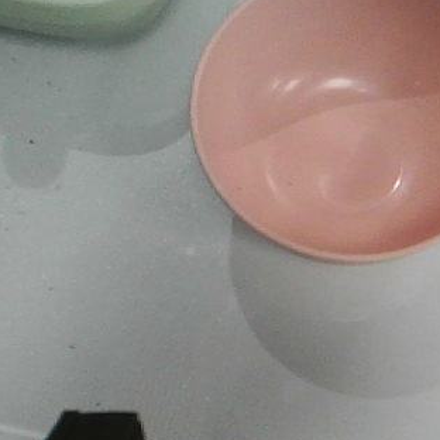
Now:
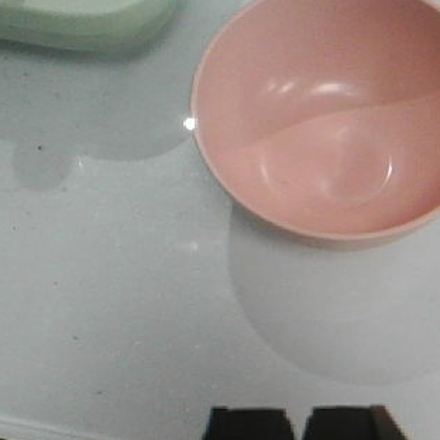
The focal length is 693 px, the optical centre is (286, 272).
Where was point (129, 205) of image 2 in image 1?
[125, 204]
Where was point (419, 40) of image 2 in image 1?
[436, 34]
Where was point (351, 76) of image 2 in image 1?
[362, 70]
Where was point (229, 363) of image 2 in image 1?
[230, 375]
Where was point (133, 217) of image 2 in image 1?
[130, 218]
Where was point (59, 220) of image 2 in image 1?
[53, 220]
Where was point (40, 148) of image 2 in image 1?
[31, 142]
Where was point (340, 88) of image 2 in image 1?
[350, 83]
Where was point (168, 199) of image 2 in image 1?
[167, 198]
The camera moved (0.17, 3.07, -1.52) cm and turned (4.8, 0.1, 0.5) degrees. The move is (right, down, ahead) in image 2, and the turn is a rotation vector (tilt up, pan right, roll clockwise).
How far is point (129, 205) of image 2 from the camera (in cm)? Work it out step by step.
Match in image 1: (125, 204)
Lens distortion: small
Corrected for the turn = (125, 204) rotated by (-4.8, -0.1, -0.5) degrees = (124, 264)
Shift in y = 264 - 205 = 59 px
Pixels from centre = 264 - 272 = -8 px
Depth = (focal length · move down - pixels from centre · move ahead) / shift = (693 · 3.07 - (-8) · (-1.52)) / 59 = (2127.51 - 12.16) / 59 = 2115.35 / 59 = 35.9 cm
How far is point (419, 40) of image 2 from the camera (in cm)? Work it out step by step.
Match in image 1: (436, 34)
Lens distortion: small
Corrected for the turn = (436, 34) rotated by (-4.8, -0.1, -0.5) degrees = (429, 96)
Shift in y = 96 - 40 = 56 px
Pixels from centre = 96 - 272 = -176 px
Depth = (focal length · move down - pixels from centre · move ahead) / shift = (693 · 3.07 - (-176) · (-1.52)) / 56 = (2127.51 - 267.52) / 56 = 1859.99 / 56 = 33.2 cm
